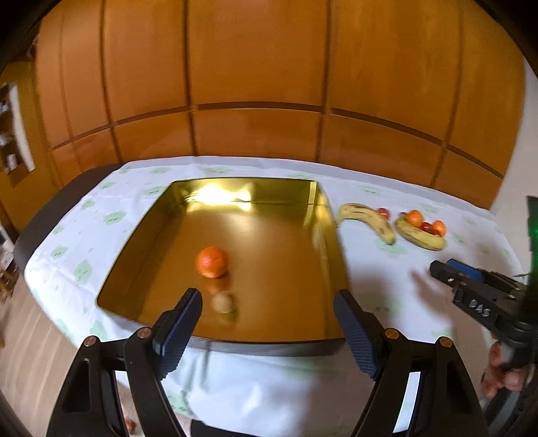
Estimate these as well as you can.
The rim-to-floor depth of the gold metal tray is 2 in.
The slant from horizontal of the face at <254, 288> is 1°.
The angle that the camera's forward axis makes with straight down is 51°.
